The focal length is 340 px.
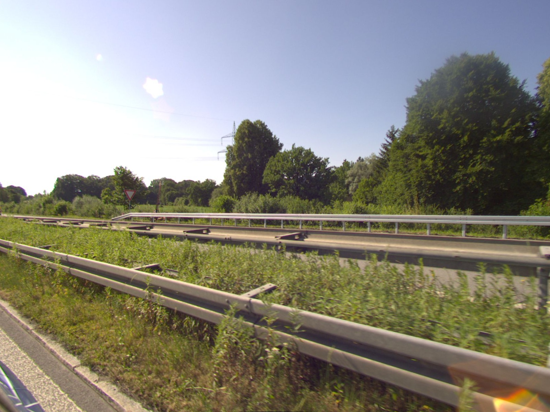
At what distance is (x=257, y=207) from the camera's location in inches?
907

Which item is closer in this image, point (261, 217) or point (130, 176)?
point (261, 217)

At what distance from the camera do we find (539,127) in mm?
33444

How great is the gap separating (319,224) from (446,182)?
25.5m

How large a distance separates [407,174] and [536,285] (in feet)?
132

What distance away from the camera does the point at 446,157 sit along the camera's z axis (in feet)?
121

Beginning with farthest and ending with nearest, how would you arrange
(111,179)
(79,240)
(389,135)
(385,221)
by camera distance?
(389,135) → (111,179) → (385,221) → (79,240)

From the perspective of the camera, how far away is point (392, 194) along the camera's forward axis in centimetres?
4519

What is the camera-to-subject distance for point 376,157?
58.3m

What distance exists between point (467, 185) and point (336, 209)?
21134 mm

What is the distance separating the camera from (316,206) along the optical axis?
21.8 m

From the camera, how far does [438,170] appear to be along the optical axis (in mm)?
36342

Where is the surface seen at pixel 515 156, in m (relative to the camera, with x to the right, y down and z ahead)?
(23.34, -4.67, 33.32)

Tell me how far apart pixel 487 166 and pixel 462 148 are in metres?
3.16

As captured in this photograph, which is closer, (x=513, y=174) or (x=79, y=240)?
(x=79, y=240)

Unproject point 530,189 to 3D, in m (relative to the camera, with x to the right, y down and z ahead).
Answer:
(25.62, -1.66, 34.35)

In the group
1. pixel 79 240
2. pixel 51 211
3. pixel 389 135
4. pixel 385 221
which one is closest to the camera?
pixel 79 240

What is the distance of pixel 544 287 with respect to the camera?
8.37ft

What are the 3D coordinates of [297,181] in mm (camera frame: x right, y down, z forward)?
(5114, -5517, 79041)

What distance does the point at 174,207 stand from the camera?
105 ft

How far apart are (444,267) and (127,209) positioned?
44.7 meters

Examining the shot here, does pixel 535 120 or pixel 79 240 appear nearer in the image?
pixel 79 240

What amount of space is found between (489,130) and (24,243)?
1614 inches
